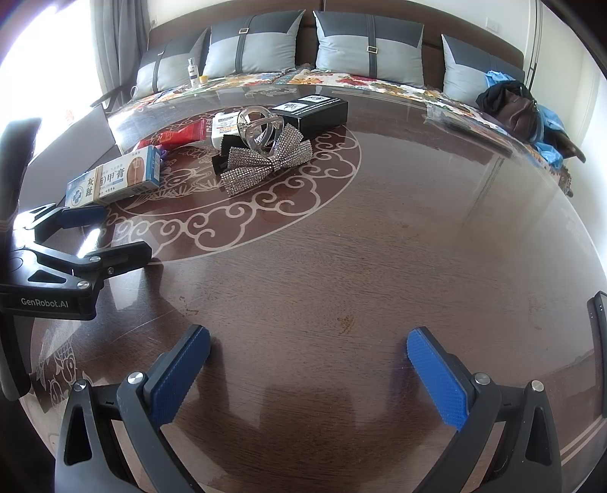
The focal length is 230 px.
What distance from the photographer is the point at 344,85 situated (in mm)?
684

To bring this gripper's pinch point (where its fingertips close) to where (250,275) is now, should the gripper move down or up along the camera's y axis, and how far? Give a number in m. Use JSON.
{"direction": "up", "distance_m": 0.027}

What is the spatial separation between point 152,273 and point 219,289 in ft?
0.181

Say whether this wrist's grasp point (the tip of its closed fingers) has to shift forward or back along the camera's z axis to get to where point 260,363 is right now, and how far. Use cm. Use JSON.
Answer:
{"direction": "back", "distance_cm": 2.3}

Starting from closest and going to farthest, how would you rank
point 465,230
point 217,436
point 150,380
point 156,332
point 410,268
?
point 150,380 < point 217,436 < point 156,332 < point 410,268 < point 465,230

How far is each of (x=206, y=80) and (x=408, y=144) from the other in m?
1.232

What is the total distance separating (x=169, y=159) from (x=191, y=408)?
264 millimetres

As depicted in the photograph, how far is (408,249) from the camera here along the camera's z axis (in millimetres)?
147

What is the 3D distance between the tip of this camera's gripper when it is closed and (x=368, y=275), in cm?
4.6

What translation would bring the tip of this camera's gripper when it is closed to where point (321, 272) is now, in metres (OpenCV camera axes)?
(0.007, -0.029, 0.008)

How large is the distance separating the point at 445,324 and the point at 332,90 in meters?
0.483

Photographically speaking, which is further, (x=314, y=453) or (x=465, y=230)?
(x=465, y=230)

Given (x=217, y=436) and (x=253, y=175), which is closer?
(x=217, y=436)

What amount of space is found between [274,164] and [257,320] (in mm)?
123

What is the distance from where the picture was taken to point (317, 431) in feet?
0.283

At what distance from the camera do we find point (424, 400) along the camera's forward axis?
9.2cm

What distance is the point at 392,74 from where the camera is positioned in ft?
2.688

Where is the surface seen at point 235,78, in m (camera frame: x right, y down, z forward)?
(-0.348, -0.883, 0.844)

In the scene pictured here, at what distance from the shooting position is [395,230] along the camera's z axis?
158mm

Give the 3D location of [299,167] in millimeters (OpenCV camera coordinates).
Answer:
(-7, -85, 202)

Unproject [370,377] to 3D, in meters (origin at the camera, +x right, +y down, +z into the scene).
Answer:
(0.031, 0.057, 0.101)

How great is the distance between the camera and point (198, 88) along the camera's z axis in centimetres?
80.6

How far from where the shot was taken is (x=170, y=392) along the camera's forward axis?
0.066 metres

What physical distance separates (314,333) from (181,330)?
0.075m

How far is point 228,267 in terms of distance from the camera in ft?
0.456

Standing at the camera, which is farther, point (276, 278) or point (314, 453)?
point (276, 278)

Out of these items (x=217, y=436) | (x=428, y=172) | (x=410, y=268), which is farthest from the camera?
(x=428, y=172)
